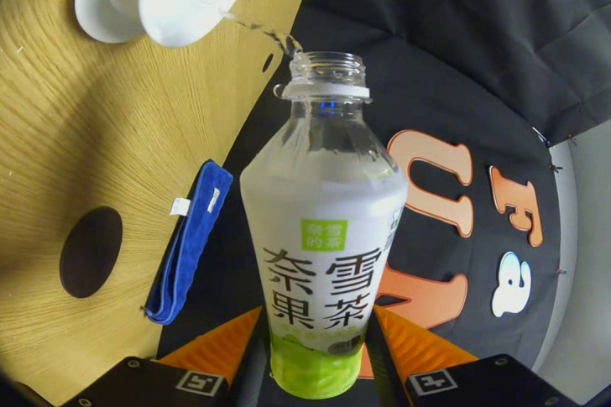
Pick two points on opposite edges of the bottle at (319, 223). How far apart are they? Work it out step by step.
Real span: about 4.7 cm
Edge pixels: (244, 203), (390, 243)
Span in pixels = sqrt((390 - 244)^2 + (243 - 203)^2) = 151 px
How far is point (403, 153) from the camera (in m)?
0.625
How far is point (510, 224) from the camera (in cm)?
67.3
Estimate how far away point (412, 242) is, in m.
0.548
